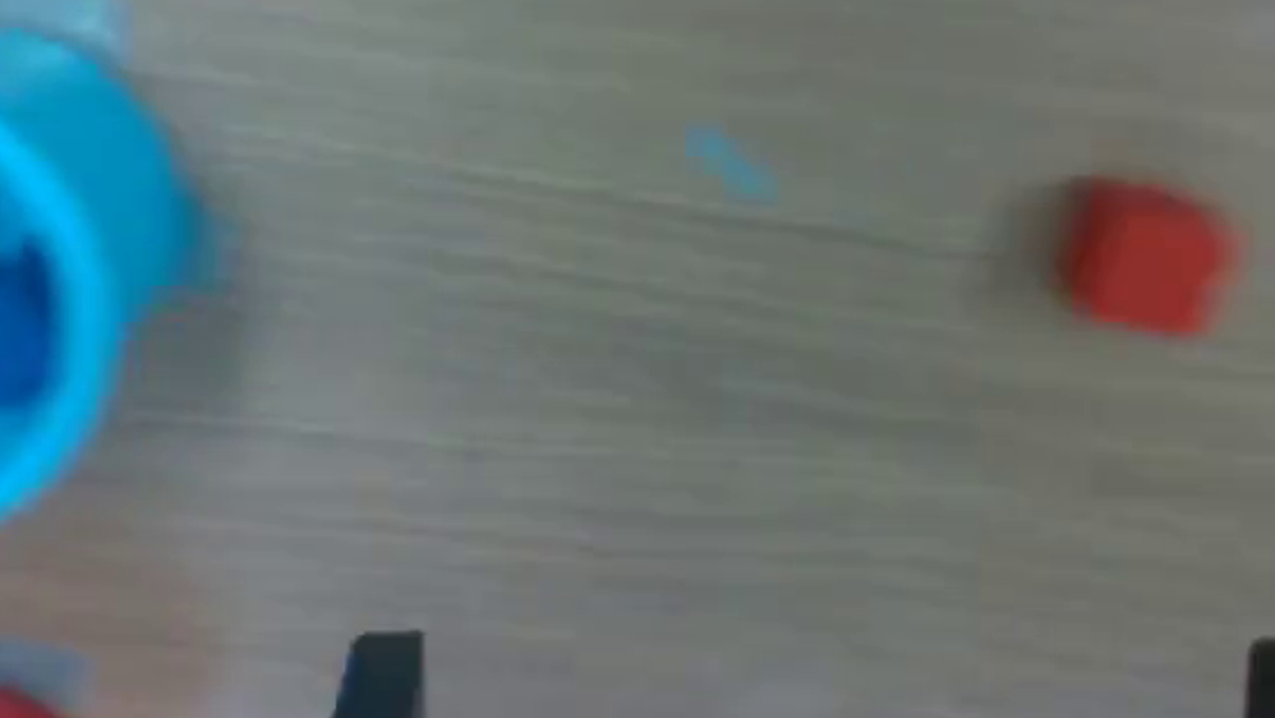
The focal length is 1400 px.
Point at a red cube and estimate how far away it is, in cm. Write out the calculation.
Pixel: (1149, 256)
Edges: (1131, 324), (1165, 190)
Apparent size = √((1165 - 1131)² + (324 - 190)²) = 138 px
True size ≈ 3.2 cm
Depth = focal length · true size / apparent size = 1400 · 3.2 / 138 = 32.5 cm
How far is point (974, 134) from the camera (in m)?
0.32
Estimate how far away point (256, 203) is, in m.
0.33
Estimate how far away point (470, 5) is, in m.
0.32
